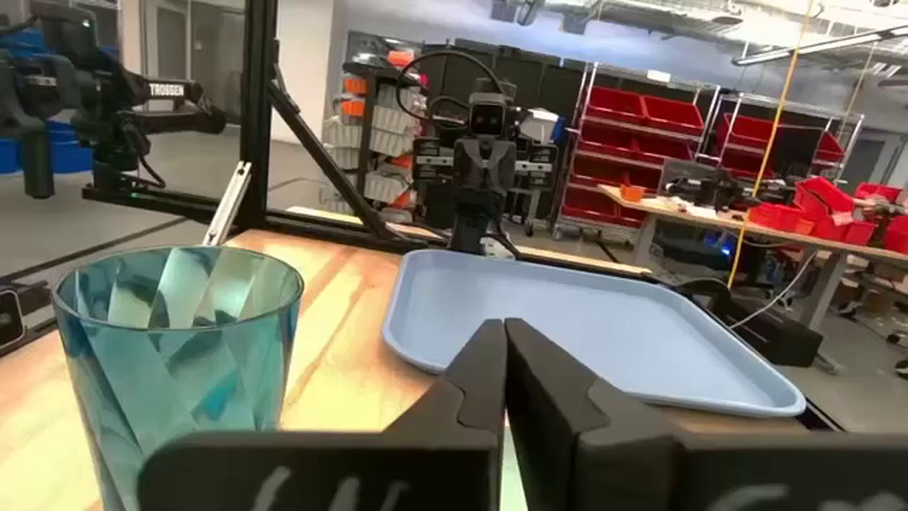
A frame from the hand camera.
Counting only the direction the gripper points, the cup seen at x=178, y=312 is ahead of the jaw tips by 10 cm.
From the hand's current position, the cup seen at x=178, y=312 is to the left.
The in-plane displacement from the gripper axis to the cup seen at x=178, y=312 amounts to 14 cm left and 4 cm down.
